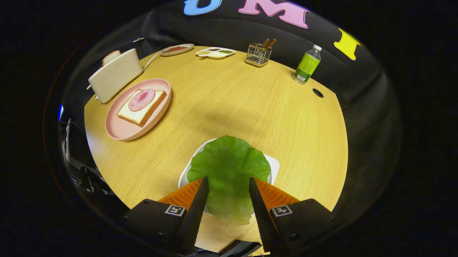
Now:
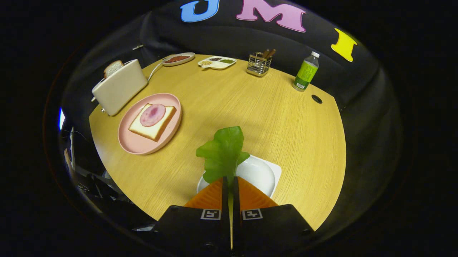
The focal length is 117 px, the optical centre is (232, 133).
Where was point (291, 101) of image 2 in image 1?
[291, 92]
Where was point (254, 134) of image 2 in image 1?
[249, 122]
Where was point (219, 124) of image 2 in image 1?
[209, 110]
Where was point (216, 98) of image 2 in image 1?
[210, 84]
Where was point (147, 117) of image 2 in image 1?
[136, 102]
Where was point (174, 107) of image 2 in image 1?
[164, 92]
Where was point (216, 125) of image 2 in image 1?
[206, 110]
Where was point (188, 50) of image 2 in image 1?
[187, 42]
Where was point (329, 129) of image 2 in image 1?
[331, 124]
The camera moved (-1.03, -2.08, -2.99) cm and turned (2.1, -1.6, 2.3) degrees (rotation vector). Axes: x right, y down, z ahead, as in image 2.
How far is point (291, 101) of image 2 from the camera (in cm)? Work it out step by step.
Same point in image 1: (291, 92)
Lens distortion: too large to triangulate
Estimated depth: about 33.6 cm
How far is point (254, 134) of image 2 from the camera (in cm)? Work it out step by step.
Same point in image 1: (249, 122)
Lens distortion: small
Corrected for the turn = (249, 122) rotated by (-2.1, 1.6, -2.3) degrees = (252, 126)
Parallax in y = 126 - 134 = -8 px, too small to triangulate
Estimated depth: about 25.6 cm
